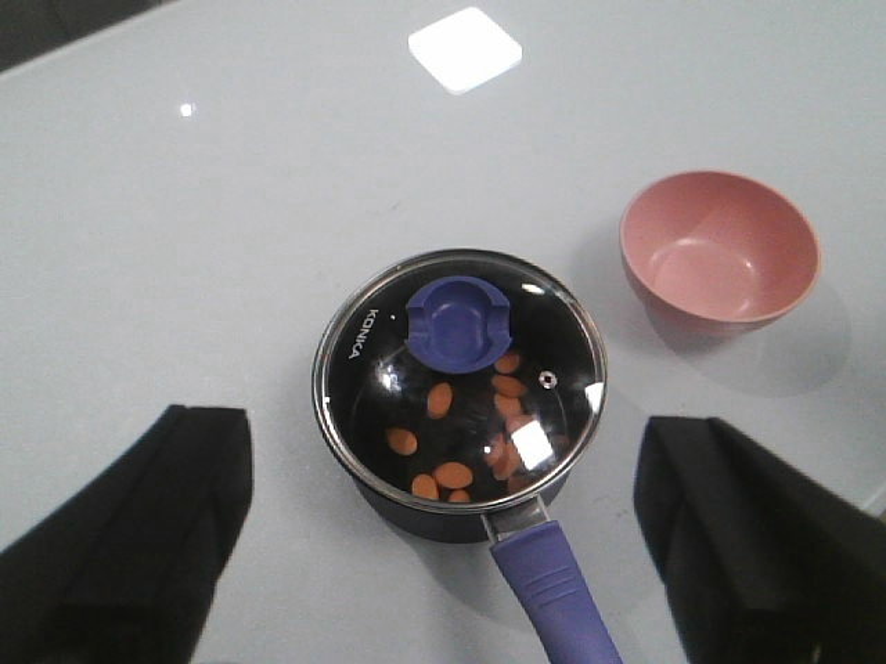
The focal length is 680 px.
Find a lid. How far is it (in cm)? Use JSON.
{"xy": [460, 367], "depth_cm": 34.4}
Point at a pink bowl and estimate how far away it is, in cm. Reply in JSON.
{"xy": [721, 255], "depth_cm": 53.1}
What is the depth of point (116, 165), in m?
0.62
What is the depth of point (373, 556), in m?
0.42
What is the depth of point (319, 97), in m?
0.66
